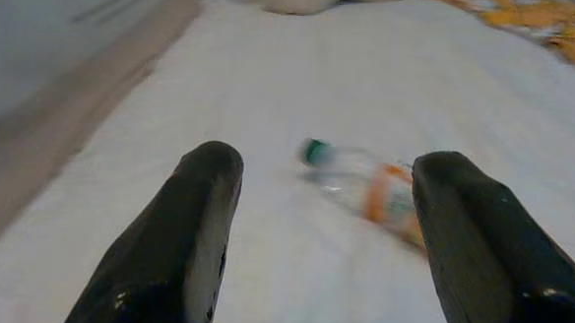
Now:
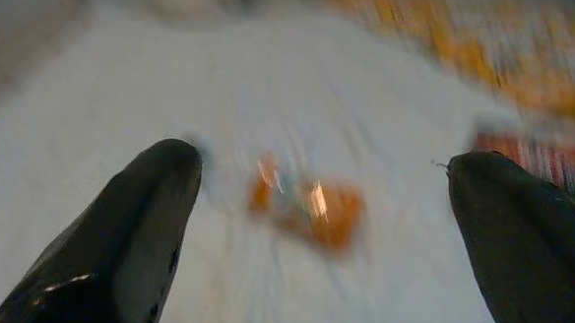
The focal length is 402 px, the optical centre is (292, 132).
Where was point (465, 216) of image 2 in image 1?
on the gripper
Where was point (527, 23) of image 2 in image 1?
out of view
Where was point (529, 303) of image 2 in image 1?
on the gripper
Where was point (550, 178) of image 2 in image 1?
out of view
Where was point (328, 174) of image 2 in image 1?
hidden
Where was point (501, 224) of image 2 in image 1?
on the gripper
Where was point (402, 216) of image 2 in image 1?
hidden
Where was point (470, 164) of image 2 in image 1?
on the gripper
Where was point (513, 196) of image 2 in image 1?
on the gripper
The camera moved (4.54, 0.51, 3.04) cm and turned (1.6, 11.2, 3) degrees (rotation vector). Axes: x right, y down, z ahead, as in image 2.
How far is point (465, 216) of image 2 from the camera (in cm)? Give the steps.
Match in image 1: it moves with the camera, so can't triangulate
Depth ~ 9.4 cm
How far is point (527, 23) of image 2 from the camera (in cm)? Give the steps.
Match in image 1: out of view, so can't triangulate
Depth ~ 85.7 cm
